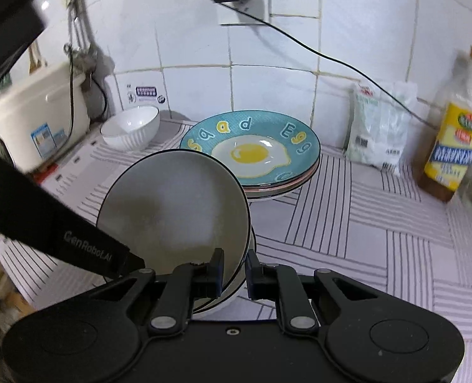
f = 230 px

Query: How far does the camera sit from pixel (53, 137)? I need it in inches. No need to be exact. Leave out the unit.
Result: 15
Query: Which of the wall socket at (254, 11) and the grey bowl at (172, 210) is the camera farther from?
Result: wall socket
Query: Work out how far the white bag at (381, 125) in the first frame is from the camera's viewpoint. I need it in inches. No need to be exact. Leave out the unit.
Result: 11
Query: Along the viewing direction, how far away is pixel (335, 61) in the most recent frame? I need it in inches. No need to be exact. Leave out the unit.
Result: 12
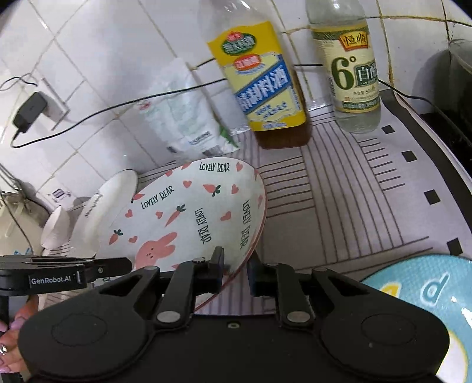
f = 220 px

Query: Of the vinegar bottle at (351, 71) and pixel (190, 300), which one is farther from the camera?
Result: vinegar bottle at (351, 71)
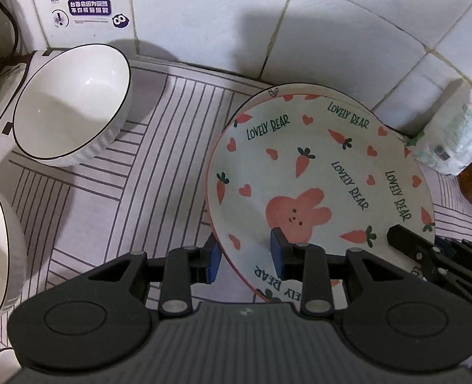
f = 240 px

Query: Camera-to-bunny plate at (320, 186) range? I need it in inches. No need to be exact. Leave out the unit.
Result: 8
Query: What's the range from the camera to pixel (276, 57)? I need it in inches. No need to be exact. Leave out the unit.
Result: 9
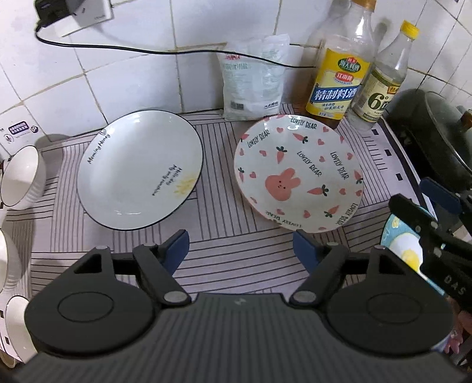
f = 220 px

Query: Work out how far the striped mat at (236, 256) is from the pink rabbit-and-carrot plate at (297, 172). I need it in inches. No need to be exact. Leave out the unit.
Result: 6
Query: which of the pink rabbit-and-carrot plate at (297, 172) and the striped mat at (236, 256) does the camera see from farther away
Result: pink rabbit-and-carrot plate
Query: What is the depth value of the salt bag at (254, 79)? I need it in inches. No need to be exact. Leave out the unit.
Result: 11
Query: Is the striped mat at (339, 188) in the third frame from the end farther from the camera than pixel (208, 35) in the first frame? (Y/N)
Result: N
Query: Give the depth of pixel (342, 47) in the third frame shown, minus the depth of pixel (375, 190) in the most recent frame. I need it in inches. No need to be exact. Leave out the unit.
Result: -6
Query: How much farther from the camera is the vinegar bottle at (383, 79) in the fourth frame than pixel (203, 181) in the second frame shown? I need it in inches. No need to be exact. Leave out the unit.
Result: 2
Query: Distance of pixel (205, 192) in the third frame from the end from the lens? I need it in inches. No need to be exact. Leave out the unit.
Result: 9
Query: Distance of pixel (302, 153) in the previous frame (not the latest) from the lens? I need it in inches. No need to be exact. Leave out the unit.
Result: 8
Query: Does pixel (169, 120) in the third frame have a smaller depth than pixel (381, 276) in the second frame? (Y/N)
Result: N
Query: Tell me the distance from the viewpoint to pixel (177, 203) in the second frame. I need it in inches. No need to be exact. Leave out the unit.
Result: 9
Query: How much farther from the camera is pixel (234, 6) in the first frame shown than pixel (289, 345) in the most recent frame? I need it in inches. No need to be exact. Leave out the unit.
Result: 9
